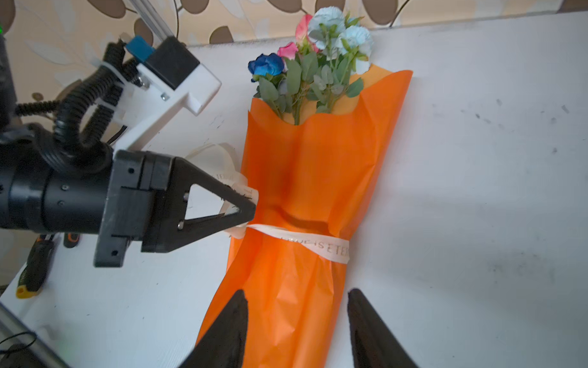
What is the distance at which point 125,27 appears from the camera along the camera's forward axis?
0.61 m

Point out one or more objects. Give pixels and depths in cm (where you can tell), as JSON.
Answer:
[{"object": "orange-tipped screwdriver", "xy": [32, 271]}, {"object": "cream ribbon", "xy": [315, 248], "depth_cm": 24.8}]

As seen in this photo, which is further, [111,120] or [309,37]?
[309,37]

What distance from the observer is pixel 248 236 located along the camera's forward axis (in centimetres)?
28.9

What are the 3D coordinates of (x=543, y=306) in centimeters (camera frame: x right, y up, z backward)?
(24.7, -11.4, -21.2)

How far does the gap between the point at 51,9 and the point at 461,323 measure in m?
0.91

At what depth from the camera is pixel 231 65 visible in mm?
553

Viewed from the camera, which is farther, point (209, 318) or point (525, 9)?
point (525, 9)

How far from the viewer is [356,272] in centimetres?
27.2

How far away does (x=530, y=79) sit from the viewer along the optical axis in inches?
12.24

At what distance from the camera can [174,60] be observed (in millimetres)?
166

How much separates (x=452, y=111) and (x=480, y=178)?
108 mm

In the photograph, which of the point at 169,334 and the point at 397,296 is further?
the point at 169,334

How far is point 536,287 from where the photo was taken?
0.718ft

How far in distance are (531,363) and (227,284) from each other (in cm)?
31.8

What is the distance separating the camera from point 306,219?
11.65 inches

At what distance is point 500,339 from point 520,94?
1.016 feet

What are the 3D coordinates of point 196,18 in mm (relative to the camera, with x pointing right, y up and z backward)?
(-281, 447, -614)
